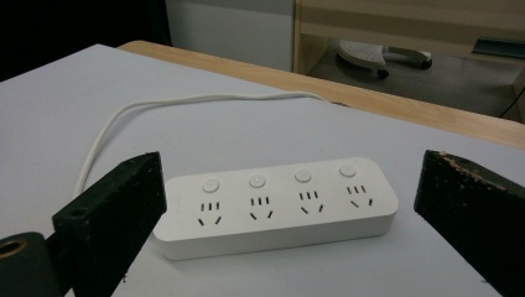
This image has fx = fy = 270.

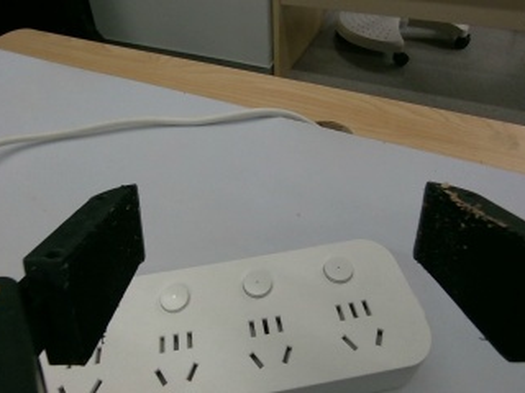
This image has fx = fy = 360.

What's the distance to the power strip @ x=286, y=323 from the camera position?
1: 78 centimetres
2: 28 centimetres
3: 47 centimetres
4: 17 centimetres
4
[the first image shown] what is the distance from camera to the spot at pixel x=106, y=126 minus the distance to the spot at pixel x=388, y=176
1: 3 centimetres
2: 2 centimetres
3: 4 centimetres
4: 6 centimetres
4
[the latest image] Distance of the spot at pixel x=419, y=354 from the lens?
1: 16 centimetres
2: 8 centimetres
1
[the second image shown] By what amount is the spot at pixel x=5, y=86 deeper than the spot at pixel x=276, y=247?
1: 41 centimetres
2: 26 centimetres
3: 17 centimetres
3
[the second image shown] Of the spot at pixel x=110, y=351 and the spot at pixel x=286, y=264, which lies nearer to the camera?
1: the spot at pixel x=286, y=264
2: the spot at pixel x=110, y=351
2
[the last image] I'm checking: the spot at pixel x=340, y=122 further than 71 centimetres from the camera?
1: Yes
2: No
2
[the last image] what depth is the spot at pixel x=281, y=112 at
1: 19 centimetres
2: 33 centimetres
2
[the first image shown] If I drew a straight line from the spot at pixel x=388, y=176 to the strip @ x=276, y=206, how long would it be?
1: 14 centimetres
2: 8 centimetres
1
